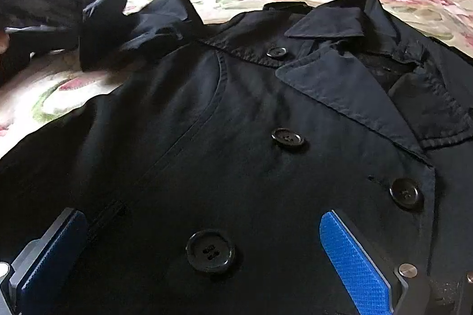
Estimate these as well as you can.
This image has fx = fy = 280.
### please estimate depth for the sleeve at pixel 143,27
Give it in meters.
Around 0.349 meters

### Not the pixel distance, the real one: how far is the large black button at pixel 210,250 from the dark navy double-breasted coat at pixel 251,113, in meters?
Around 0.131 meters

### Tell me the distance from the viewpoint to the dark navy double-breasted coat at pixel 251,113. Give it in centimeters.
Around 23.7 centimeters

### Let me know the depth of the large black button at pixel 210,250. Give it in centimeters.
Around 14.0 centimeters

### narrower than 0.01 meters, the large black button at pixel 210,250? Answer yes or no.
No

